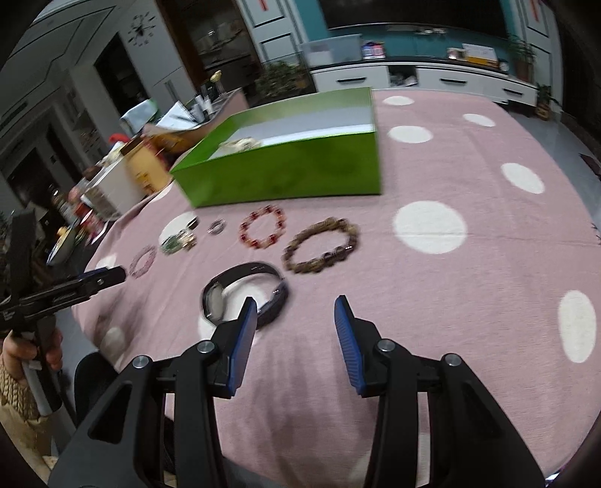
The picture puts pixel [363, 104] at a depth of 12.9 inches.
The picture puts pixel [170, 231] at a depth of 12.5 inches.
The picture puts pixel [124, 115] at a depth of 18.3 inches.
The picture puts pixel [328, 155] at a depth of 8.4 inches.
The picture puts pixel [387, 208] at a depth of 8.7 inches.
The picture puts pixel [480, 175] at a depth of 8.3 inches.
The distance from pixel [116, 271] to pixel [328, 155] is 10.1 inches.
